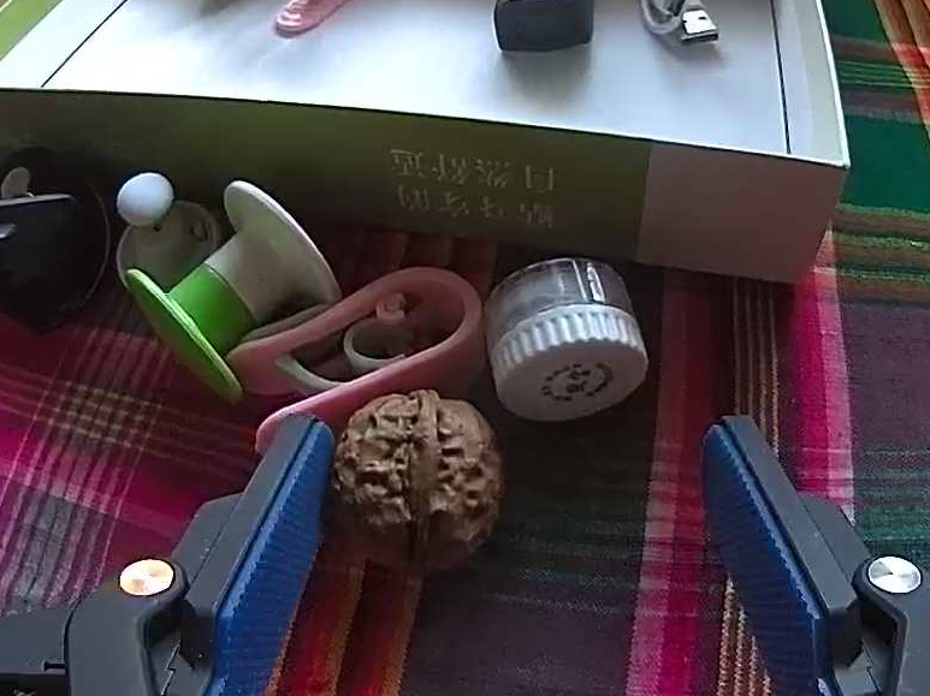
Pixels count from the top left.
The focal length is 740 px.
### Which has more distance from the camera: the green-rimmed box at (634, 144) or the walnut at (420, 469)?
the green-rimmed box

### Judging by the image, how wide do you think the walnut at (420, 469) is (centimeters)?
about 2.6 cm

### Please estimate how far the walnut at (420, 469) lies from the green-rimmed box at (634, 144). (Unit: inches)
about 2.6 in

